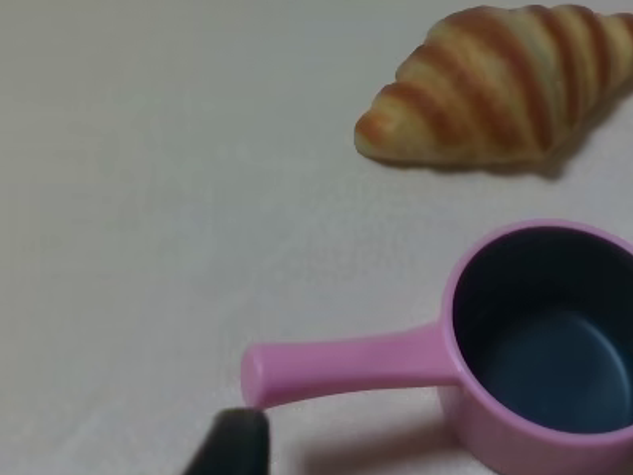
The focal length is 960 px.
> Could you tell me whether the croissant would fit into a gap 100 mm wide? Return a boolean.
true
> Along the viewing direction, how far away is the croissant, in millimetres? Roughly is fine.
Depth: 399 mm.
